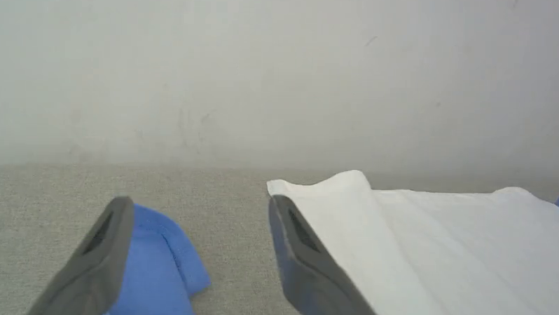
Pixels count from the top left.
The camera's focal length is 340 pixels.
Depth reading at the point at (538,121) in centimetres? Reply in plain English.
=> The point at (538,121) has a depth from the camera of 64.2 centimetres.
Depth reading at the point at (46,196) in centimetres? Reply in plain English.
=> The point at (46,196) has a depth from the camera of 30.6 centimetres.
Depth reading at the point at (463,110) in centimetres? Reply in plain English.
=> The point at (463,110) has a depth from the camera of 59.0 centimetres.
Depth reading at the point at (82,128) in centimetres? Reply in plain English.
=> The point at (82,128) has a depth from the camera of 45.1 centimetres.
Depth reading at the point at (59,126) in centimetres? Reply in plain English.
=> The point at (59,126) has a depth from the camera of 44.1 centimetres.
